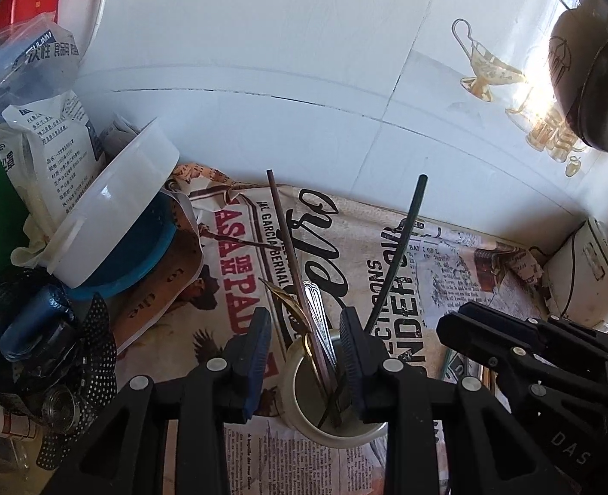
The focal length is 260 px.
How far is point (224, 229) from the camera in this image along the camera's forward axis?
13.45 inches

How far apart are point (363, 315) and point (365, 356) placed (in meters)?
0.24

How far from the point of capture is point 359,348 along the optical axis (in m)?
0.09

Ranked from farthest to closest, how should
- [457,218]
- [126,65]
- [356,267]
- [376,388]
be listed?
[457,218] > [356,267] > [126,65] > [376,388]

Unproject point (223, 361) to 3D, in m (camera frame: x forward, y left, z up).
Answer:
(0.080, 0.027, -0.038)

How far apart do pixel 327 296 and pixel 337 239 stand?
0.309ft

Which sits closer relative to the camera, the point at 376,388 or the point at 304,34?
the point at 376,388

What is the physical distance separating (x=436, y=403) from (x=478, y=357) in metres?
0.06

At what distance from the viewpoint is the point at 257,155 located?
1.017ft

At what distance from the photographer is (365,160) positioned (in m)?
0.32

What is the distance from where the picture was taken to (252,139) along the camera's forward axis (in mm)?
291

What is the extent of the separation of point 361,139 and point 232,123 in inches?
6.00

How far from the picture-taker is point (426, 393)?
62 mm

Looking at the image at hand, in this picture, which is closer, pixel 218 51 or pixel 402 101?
pixel 218 51

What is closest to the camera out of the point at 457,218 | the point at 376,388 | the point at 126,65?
the point at 376,388

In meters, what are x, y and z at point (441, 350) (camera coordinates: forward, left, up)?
(0.299, -0.183, -0.137)

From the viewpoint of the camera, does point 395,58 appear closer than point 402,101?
Yes

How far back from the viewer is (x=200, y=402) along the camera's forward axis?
0.199 ft

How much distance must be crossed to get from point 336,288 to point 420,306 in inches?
4.87

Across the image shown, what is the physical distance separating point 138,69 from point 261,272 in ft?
0.95

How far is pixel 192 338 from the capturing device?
24.9cm

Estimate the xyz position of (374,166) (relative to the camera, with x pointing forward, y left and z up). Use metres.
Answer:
(0.320, -0.090, 0.104)

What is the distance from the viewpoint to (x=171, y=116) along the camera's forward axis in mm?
258
